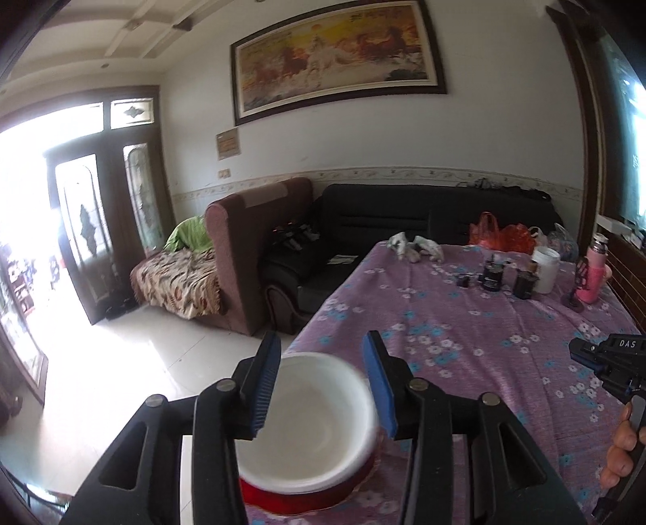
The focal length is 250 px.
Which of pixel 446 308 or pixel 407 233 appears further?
pixel 407 233

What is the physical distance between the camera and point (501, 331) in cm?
38.9

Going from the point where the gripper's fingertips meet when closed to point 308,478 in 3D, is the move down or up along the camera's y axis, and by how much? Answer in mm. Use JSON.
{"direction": "down", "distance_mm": 145}

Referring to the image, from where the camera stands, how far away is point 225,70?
5.911 feet

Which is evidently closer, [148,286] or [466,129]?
[466,129]

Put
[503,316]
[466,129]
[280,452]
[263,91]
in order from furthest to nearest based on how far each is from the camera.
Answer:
[263,91], [466,129], [503,316], [280,452]

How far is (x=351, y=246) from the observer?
5.708ft

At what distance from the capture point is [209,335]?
1667 mm

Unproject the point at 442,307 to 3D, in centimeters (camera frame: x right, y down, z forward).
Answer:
(26.4, 7.8, 49.8)

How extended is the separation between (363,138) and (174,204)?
8.541 ft

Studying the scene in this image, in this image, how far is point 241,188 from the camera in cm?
236.6

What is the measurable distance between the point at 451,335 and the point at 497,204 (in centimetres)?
138.6

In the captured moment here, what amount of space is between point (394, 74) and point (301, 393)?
203.5 cm

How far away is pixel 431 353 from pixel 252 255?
1269mm

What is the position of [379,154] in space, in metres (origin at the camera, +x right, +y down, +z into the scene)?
(0.441, -0.899, 1.723)

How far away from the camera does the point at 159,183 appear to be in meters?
2.575

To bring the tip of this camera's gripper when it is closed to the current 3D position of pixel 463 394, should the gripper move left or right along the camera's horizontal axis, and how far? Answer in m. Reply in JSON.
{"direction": "right", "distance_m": 0.210}

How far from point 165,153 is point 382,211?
2921mm

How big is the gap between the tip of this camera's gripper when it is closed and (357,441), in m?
0.133

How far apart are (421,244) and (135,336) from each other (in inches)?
87.83

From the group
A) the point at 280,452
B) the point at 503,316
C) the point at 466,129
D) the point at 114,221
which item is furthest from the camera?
the point at 114,221

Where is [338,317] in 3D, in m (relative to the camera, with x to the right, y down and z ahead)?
(0.033, 0.092, 0.495)

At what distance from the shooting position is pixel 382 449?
23.8 centimetres

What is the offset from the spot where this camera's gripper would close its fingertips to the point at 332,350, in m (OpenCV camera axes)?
(0.017, 0.102, 0.284)

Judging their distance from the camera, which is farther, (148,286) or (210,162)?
(210,162)

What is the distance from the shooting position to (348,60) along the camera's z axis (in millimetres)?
1425

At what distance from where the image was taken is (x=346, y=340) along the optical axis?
1.440 feet
